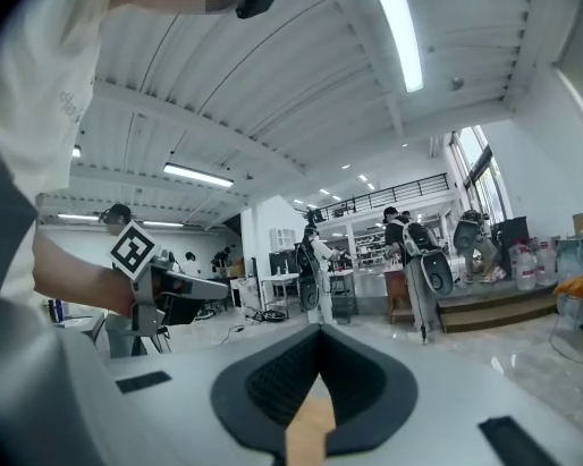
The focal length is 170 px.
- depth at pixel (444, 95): 4.3 ft.
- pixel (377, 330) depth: 6.0 ft.
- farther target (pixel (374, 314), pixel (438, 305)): Pixel (374, 314).
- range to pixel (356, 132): 7.5 ft.
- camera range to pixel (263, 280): 11.1 ft.
